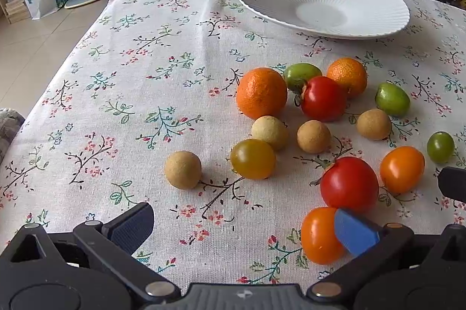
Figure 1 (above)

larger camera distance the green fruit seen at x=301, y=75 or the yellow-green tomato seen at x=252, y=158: green fruit
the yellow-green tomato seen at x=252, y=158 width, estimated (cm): 3.1
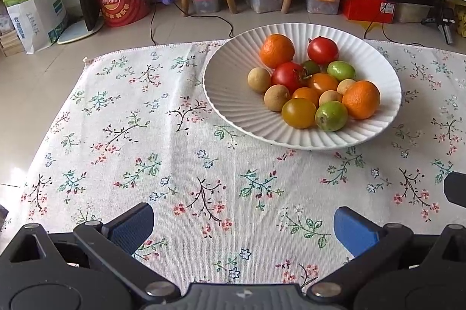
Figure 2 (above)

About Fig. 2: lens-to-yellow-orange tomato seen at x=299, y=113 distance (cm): 24.3
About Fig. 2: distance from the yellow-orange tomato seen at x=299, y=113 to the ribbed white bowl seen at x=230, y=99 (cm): 7.1
